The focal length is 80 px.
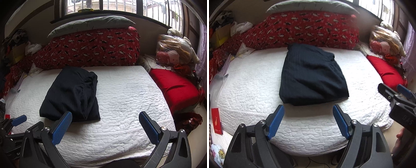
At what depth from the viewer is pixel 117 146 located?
0.204m

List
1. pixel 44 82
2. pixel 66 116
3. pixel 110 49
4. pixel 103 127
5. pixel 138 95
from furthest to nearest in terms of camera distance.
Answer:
1. pixel 110 49
2. pixel 44 82
3. pixel 138 95
4. pixel 103 127
5. pixel 66 116

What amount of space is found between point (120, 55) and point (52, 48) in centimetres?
58.5

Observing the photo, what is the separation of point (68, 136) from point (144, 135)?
260 millimetres

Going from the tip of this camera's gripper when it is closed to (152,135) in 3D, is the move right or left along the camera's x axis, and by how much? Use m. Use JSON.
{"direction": "right", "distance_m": 0.051}

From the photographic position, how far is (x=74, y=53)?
561 mm

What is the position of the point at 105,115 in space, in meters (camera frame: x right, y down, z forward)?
(0.006, 0.098, 0.285)

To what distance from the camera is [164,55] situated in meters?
0.550

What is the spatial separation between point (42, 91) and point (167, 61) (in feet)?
3.356

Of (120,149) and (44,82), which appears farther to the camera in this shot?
(44,82)

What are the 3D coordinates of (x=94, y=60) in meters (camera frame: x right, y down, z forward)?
(-0.079, -0.225, 0.607)

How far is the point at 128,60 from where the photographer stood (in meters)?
0.606

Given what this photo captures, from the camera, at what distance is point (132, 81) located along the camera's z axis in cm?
41.7

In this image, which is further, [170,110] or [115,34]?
[115,34]

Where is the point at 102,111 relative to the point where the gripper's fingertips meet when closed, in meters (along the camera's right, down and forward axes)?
(-0.007, 0.050, 0.167)

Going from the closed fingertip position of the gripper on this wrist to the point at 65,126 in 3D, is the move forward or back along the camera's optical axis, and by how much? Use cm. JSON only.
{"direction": "back", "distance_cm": 4.3}

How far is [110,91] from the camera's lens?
0.372m

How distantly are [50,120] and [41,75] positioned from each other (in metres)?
0.482

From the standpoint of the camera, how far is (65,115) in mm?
93

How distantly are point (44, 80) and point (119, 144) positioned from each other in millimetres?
591

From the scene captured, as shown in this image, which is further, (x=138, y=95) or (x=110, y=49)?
(x=110, y=49)

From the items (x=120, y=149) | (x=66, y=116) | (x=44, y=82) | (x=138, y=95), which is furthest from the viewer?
(x=44, y=82)

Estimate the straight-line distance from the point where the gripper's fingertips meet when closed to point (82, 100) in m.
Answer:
0.131

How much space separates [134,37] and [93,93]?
53.5 centimetres

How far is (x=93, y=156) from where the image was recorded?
0.187 m

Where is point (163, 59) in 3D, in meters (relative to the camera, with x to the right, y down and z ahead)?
(0.568, -0.281, 0.564)

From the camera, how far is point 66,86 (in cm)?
28.8
